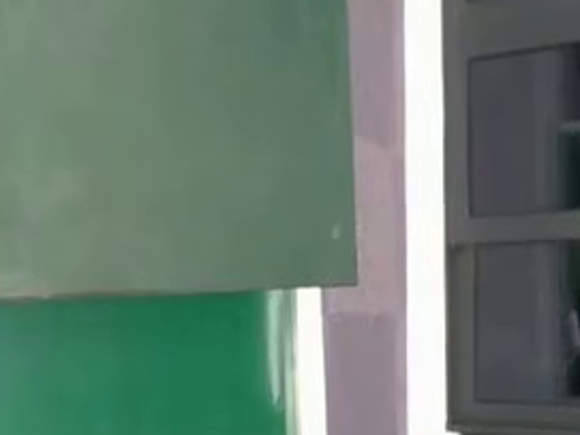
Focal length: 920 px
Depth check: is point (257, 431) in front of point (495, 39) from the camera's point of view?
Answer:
yes
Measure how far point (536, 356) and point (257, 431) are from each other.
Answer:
2.34 metres
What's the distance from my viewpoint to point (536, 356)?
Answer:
2.87 metres
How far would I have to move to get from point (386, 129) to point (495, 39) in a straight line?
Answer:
0.50 metres
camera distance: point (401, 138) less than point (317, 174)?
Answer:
no
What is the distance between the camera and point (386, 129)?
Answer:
2.65 metres
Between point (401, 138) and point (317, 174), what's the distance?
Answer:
2.10 metres
